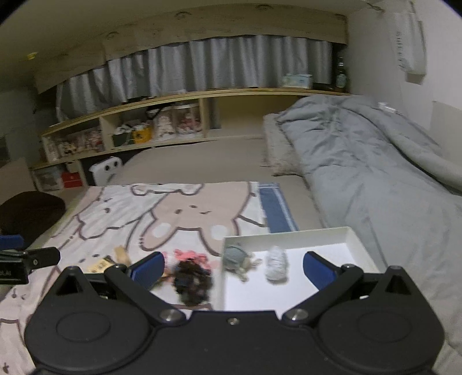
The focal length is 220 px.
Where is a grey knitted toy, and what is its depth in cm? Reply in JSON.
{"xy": [238, 261], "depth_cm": 43.1}
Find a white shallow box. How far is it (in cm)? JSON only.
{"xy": [339, 245], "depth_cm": 49.5}
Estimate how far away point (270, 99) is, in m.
1.342
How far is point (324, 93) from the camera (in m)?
1.082
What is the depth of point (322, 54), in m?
1.196
